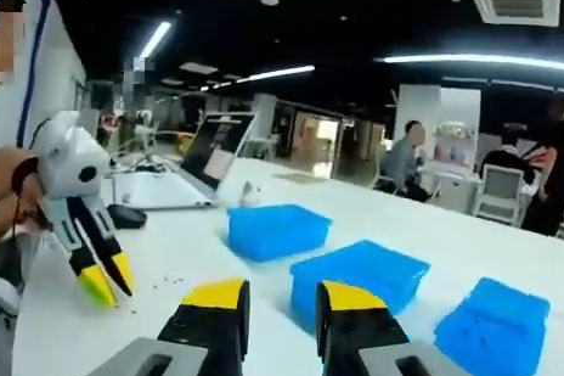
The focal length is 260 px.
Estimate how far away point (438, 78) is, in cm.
419.6
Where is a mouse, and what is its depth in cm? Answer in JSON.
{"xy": [128, 219], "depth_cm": 40.6}
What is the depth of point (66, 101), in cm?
374.2
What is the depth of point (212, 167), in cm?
69.4
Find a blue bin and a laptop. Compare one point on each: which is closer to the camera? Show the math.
Blue bin: pixel (269, 239), depth ≈ 38.7 cm
Laptop: pixel (187, 186), depth ≈ 73.1 cm
Comparison: 38.7 < 73.1
Closer: blue bin
